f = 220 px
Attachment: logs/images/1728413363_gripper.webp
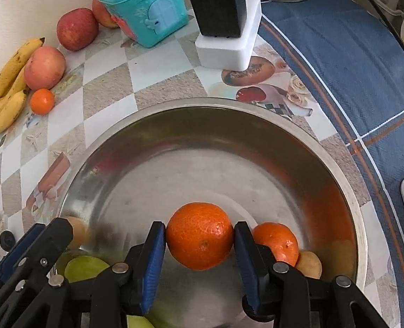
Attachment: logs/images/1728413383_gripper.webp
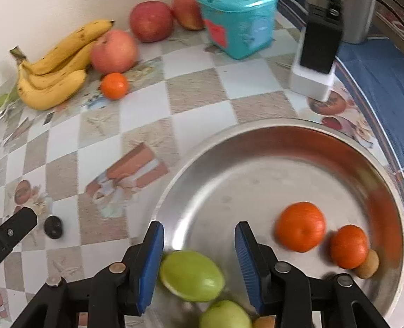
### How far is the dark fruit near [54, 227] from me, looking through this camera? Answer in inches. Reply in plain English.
Maybe 7.6 inches.

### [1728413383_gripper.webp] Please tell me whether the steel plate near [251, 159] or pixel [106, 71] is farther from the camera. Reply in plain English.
Pixel [106, 71].

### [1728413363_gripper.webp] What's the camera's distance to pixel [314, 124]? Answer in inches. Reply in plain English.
Its depth is about 6.2 inches.

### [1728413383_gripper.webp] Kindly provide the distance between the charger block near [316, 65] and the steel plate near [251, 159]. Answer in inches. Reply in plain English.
Straight line: 4.9 inches.

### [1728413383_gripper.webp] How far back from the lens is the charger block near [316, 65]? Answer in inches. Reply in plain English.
Looks like 7.3 inches.

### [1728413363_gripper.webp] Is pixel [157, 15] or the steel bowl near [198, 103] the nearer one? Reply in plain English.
the steel bowl near [198, 103]

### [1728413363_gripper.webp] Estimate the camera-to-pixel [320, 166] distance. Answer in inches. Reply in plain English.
The camera is 4.7 inches from pixel [320, 166].

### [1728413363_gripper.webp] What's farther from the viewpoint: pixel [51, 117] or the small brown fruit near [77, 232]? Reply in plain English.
Pixel [51, 117].

